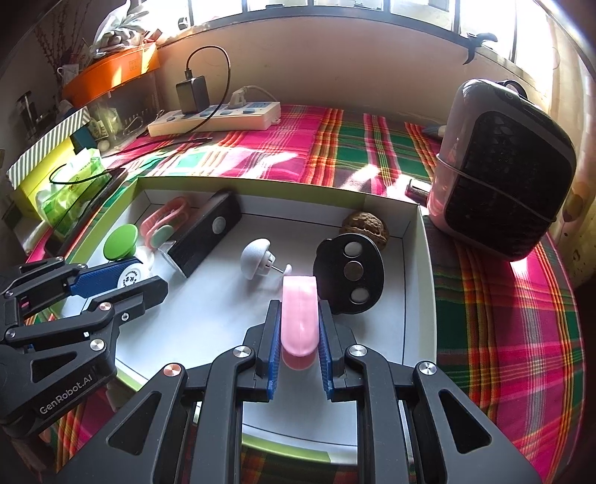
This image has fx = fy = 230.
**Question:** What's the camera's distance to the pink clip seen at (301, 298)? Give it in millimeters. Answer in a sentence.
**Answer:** In this image, the depth of the pink clip seen at (301, 298) is roughly 112 millimeters.

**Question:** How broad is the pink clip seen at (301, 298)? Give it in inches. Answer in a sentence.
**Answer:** In reality, the pink clip seen at (301, 298) is 0.7 inches wide.

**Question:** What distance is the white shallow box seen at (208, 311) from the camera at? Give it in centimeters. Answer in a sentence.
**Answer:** The camera is separated from the white shallow box seen at (208, 311) by 13.2 centimeters.

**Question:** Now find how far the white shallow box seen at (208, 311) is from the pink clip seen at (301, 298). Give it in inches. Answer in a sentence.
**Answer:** Taking depth into account, the pink clip seen at (301, 298) and the white shallow box seen at (208, 311) are 2.5 inches apart.

